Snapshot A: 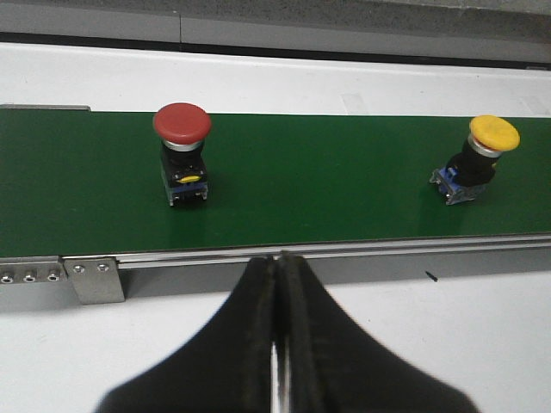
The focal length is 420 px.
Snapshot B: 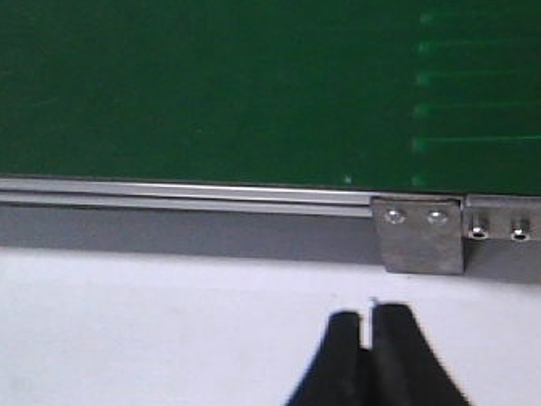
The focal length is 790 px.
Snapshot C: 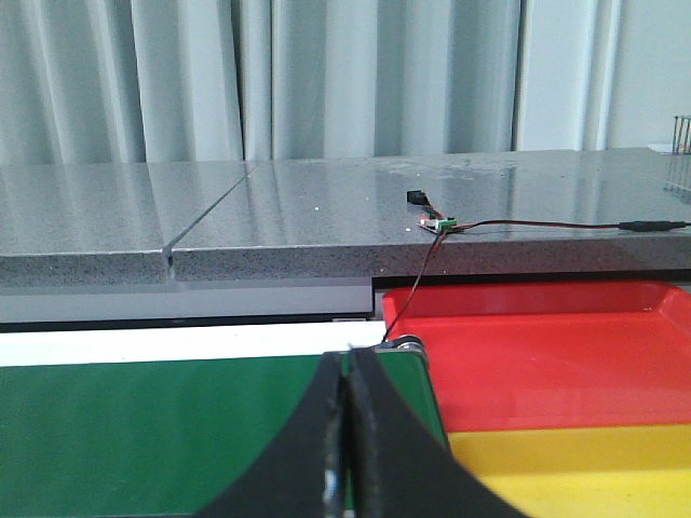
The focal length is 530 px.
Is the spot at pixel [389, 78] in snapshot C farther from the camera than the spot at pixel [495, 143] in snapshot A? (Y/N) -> Y.
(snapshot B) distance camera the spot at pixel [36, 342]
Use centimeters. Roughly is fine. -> 37
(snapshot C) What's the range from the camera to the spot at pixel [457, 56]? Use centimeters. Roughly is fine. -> 115
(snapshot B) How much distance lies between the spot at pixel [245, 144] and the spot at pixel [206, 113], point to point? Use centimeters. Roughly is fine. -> 2
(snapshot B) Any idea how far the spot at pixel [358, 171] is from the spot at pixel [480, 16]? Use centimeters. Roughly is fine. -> 8
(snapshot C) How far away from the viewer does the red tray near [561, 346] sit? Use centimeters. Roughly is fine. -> 53
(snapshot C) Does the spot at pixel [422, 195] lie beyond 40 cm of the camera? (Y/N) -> Y.
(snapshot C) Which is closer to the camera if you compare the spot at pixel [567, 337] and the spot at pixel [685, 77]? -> spot at pixel [567, 337]
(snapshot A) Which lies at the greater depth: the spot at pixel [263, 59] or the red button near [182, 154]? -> spot at pixel [263, 59]
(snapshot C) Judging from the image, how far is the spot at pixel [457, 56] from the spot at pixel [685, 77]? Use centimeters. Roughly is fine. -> 48
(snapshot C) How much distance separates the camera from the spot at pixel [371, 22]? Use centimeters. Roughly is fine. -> 111
